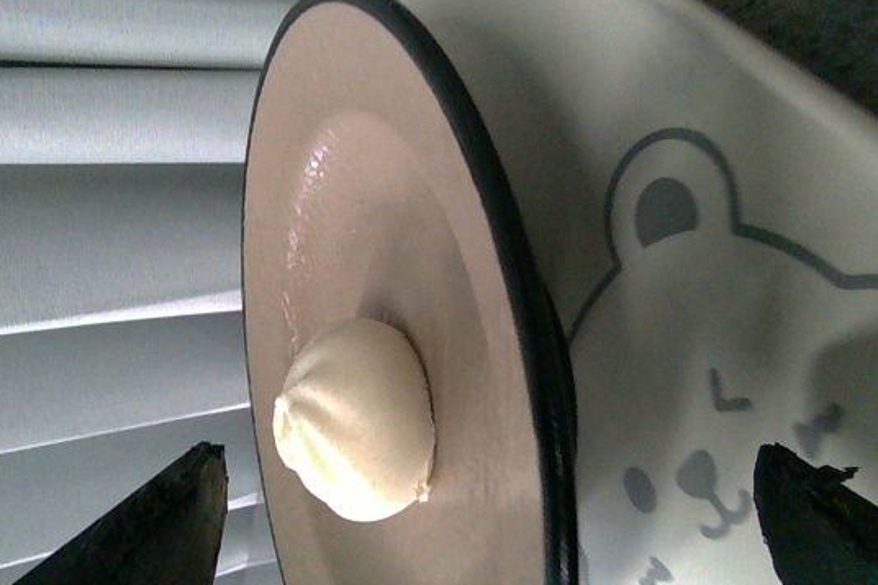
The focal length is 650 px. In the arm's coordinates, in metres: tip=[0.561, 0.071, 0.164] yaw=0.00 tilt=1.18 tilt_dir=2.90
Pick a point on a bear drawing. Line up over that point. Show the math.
Bear drawing: pixel (716, 456)
Where the gripper would land: (722, 409)
Offset right in the picture: about 0.001 m
Offset up in the picture: about -0.010 m
Picture right, in the arm's axes = (cos(yaw), sin(yaw)) = (cos(0.00), sin(0.00)) = (1.000, 0.000)
Picture up, in the arm's axes = (-sin(yaw), cos(yaw)) = (0.000, 1.000)
Move = offset right * picture right + offset up * picture up = 0.001 * (1.000, 0.000) + (-0.010) * (0.000, 1.000) = (0.001, -0.010) m
Target = tip + move = (0.561, 0.071) + (0.001, -0.010) = (0.562, 0.061) m
Length of the move = sqrt(0.001^2 + (-0.010)^2) = 0.010 m
Lined up before the move (within 0.02 m)? 0.010 < 0.02, so yes
